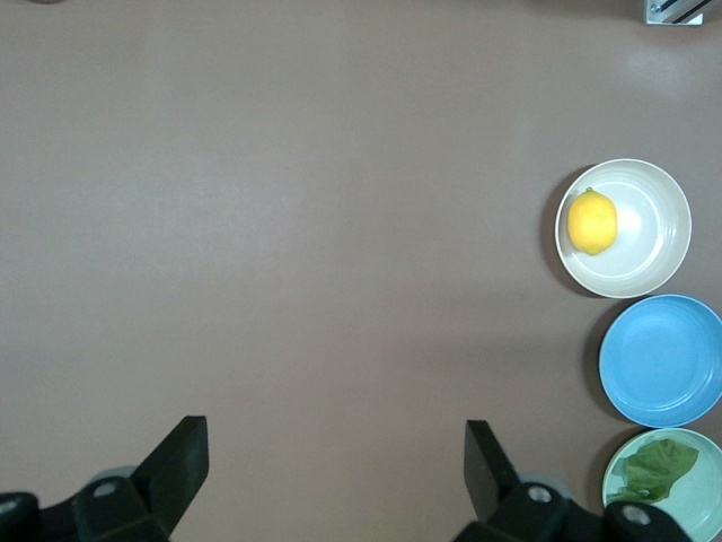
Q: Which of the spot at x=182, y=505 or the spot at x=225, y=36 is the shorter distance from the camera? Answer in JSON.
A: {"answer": "spot at x=182, y=505"}
